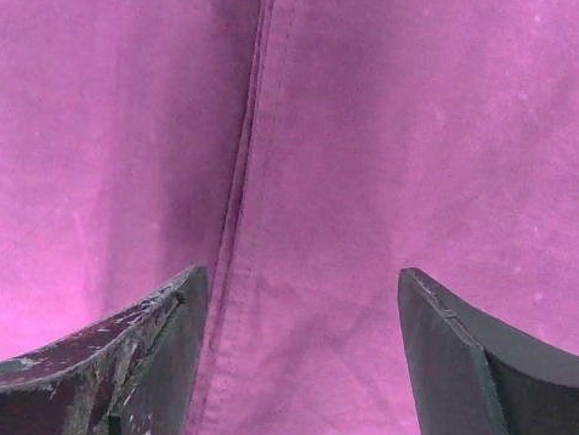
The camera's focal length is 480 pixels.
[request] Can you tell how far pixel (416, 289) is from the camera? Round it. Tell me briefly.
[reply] Close to 13 cm.
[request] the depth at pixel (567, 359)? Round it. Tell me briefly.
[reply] Roughly 8 cm.
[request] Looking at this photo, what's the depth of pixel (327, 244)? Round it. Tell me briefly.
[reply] 17 cm from the camera.
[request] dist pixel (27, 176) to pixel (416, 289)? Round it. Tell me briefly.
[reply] I get 16 cm.
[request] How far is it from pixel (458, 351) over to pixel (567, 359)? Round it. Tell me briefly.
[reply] Around 2 cm.
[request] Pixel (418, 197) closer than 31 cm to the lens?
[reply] yes
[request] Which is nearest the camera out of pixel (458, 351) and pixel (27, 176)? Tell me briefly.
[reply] Closer: pixel (458, 351)
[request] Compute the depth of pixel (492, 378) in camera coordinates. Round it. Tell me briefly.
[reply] The depth is 8 cm.
